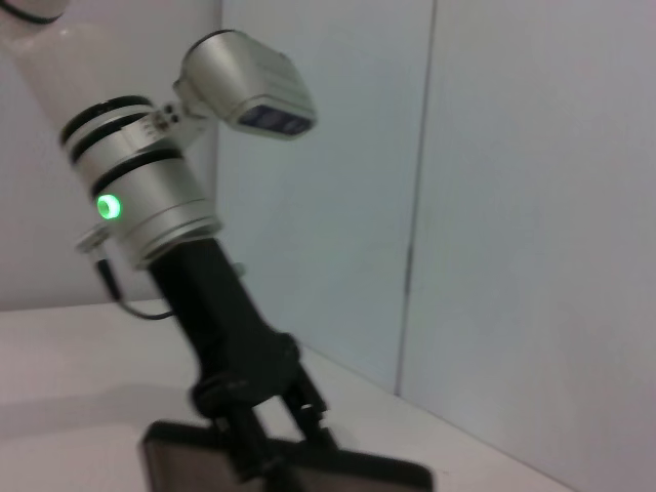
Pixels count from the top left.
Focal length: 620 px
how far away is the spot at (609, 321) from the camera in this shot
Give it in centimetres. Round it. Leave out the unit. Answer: 44
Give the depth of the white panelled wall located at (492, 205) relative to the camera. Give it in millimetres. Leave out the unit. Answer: 514
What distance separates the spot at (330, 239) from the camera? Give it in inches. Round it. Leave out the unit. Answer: 27
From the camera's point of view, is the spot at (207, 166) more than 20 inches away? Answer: yes
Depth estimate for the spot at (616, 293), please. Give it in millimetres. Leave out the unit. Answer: 438
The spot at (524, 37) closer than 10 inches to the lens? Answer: no
